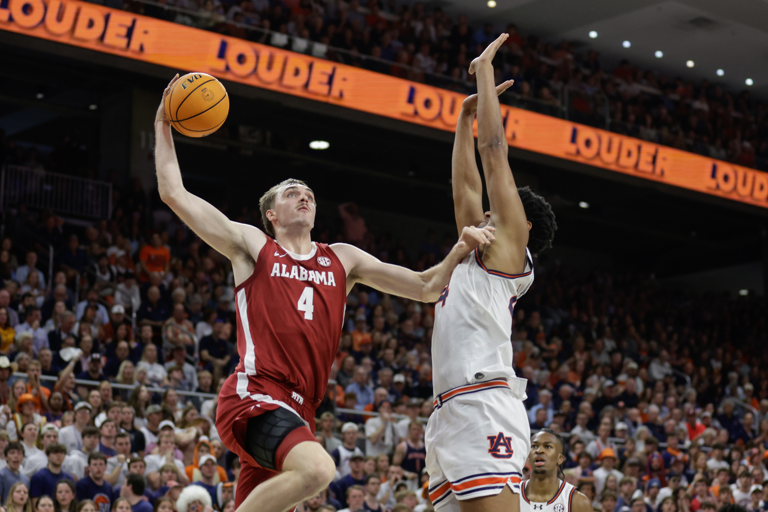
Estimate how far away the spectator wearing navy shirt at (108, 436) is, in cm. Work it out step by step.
Edge pixels: (108, 419), (108, 456)
True span ≈ 39.5 cm
Apparent span = 456 − 419 = 37 px
Focal length ≈ 940 px
Distance = focal length × true span / apparent span = 940 × 39.5 / 37 = 1003.5 cm
